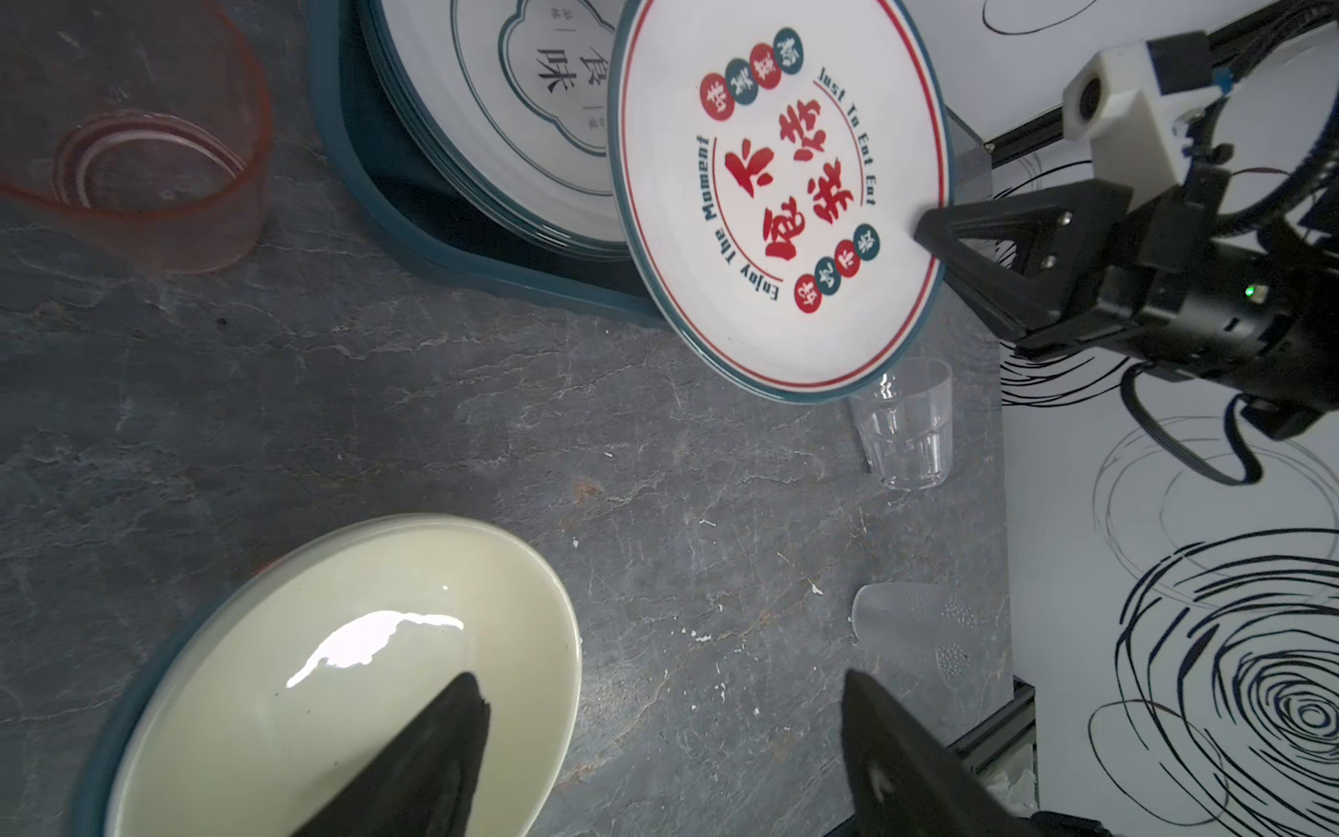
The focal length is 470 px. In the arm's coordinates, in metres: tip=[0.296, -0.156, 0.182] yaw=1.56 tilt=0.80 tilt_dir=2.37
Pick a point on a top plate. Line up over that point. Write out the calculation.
Top plate: pixel (778, 137)
Going straight down, the gripper lands at: (511, 596)
Gap right in the picture ≈ 0.112 m
Gap up in the picture ≈ 0.190 m
Picture right, in the arm's axes = (cos(yaw), sin(yaw)) = (cos(1.56), sin(1.56)) = (0.011, 1.000)
Picture up, in the arm's axes = (-sin(yaw), cos(yaw)) = (-1.000, 0.011)
Move = gap right × picture right + gap up × picture up = 0.112 × (0.011, 1.000) + 0.190 × (-1.000, 0.011) = (-0.189, 0.114) m
Target = tip + move = (0.296, -0.156) + (-0.189, 0.114) = (0.107, -0.042) m
Distance to move = √((-0.189)² + 0.114²) = 0.221 m
Lined up before the move (within 0.02 m)? 0.221 ≥ 0.02, so no
